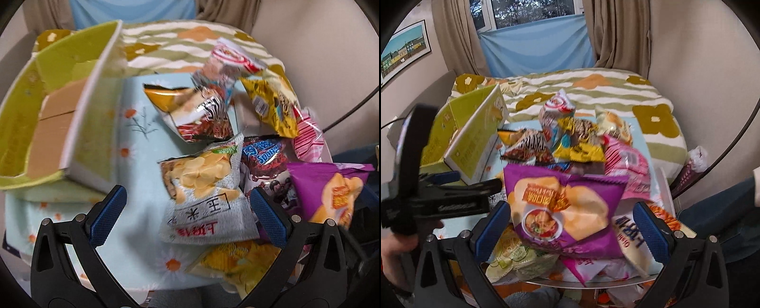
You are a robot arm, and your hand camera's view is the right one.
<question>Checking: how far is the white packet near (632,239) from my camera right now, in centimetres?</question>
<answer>14.9 cm</answer>
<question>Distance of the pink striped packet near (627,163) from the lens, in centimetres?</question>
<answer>20.3 cm</answer>
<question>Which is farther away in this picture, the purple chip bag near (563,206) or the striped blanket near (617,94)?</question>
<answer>The striped blanket</answer>
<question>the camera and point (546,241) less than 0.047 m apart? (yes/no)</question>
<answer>No</answer>
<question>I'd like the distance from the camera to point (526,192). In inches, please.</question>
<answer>5.1 in</answer>
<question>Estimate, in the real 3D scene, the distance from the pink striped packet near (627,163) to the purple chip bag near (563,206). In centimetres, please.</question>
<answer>12.7 cm</answer>
